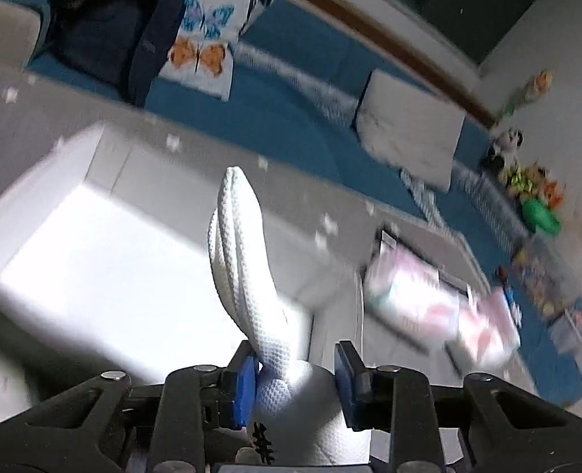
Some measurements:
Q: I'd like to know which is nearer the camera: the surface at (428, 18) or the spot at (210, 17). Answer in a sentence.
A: In this photo, of the surface at (428, 18) and the spot at (210, 17), the one closer to the camera is the spot at (210, 17).
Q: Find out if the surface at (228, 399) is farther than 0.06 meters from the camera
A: yes
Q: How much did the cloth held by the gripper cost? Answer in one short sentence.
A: The photo can't tell me what the cloth cost.
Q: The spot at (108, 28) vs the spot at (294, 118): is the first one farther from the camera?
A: no
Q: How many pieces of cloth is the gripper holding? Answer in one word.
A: One
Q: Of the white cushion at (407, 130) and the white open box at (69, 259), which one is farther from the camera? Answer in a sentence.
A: When the white open box at (69, 259) and the white cushion at (407, 130) are compared by camera distance, the farther is the white cushion.
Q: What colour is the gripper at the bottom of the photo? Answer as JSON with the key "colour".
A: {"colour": "black"}
